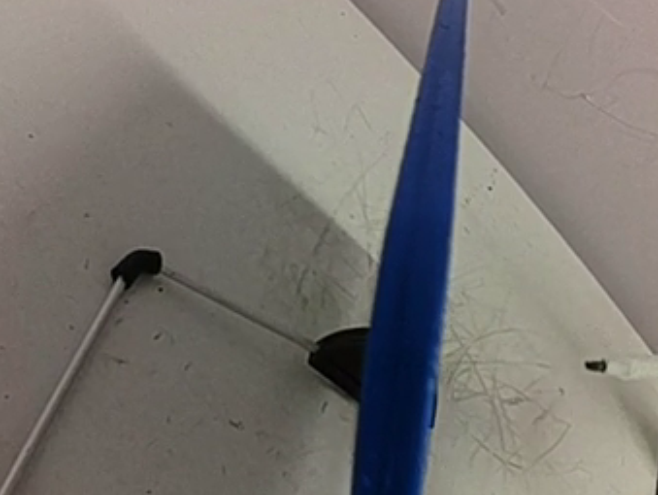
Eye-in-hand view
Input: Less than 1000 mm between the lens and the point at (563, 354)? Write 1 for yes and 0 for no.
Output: 1
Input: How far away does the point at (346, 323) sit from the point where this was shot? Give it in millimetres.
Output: around 364 mm
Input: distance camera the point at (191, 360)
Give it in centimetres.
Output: around 28.3 cm
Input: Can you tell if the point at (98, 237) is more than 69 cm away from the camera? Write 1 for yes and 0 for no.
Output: 0
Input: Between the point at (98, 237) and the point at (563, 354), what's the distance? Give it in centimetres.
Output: around 37.4 cm
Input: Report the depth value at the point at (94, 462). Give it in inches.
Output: around 8.9 in
